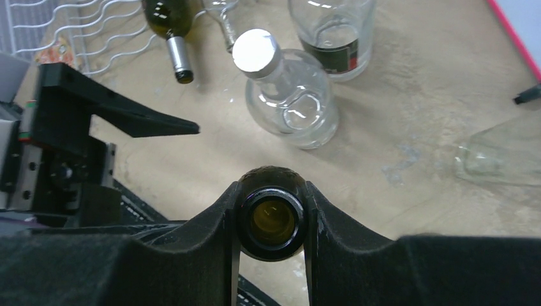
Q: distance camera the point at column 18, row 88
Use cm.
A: 63.6
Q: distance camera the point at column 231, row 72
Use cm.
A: 46.0
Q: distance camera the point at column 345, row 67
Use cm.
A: 35.5
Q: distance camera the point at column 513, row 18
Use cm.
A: 32.8
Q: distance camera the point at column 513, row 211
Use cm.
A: 33.7
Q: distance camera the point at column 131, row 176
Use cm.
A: 50.3
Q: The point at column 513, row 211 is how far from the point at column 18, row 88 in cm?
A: 96.5
